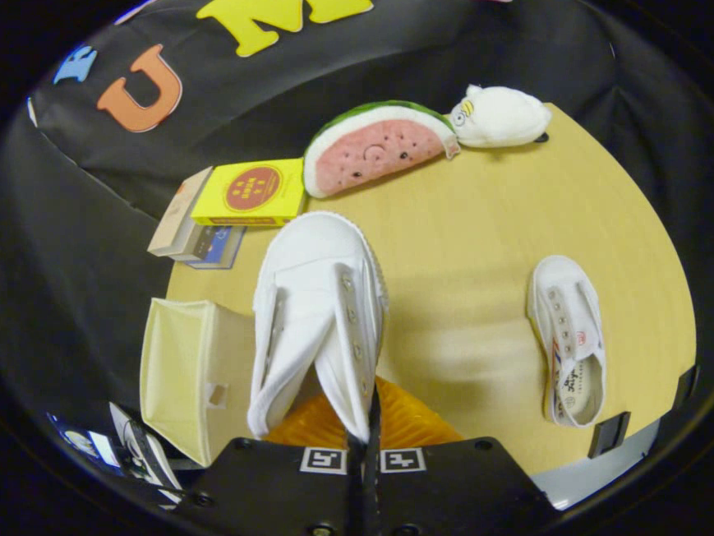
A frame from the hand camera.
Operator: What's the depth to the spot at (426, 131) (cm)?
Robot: around 38.8 centimeters
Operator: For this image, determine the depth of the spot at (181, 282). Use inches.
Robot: around 23.7 inches
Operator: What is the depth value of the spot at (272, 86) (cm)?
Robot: around 48.7 centimeters
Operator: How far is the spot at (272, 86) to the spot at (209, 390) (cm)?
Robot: around 73.3 centimeters
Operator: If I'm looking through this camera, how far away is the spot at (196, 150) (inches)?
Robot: around 24.9 inches
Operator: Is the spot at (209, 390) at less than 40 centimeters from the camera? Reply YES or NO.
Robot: YES
